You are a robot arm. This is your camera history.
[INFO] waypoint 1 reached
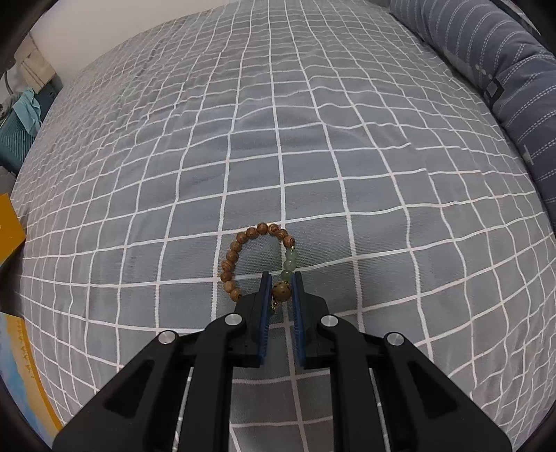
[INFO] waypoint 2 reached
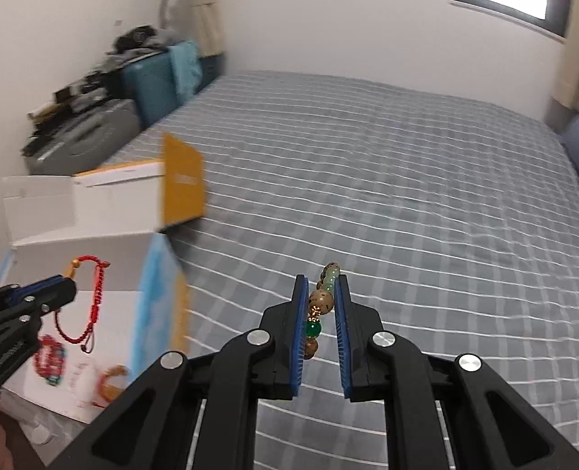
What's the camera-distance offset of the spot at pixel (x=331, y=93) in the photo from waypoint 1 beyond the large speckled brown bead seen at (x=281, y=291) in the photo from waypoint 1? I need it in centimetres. 11.7 centimetres.
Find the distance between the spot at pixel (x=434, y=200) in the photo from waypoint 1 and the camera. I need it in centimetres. 16.1 centimetres.
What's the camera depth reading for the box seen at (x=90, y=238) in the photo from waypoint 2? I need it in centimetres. 31.1 centimetres.
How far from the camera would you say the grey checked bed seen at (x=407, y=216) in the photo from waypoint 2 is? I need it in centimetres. 49.6 centimetres.
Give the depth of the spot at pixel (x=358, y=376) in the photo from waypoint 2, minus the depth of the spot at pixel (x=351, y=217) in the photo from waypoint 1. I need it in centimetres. -9.0 centimetres.
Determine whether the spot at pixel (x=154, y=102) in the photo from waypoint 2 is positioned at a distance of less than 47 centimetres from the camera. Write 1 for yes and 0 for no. 0
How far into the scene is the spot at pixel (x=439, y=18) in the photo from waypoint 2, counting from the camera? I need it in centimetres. 66.9 centimetres.
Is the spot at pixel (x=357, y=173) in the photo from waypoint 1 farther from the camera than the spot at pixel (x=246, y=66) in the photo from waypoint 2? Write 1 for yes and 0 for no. 0
